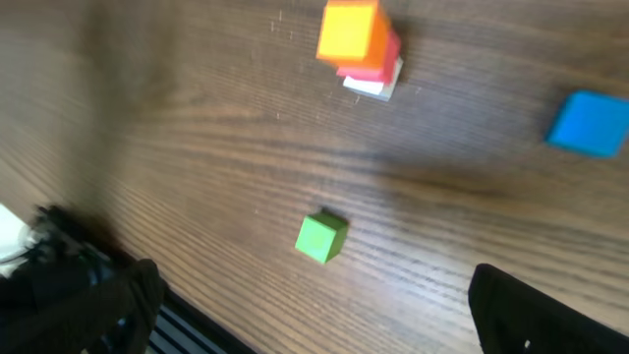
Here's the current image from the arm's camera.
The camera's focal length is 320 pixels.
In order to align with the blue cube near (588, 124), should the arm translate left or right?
Right.
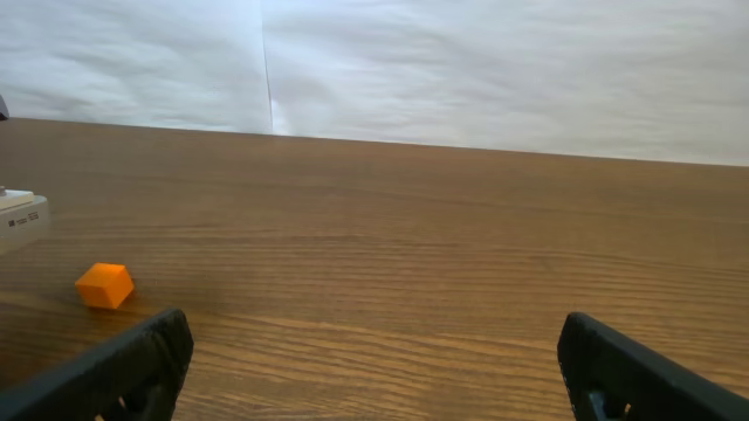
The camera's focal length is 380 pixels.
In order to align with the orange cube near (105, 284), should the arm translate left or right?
Left.
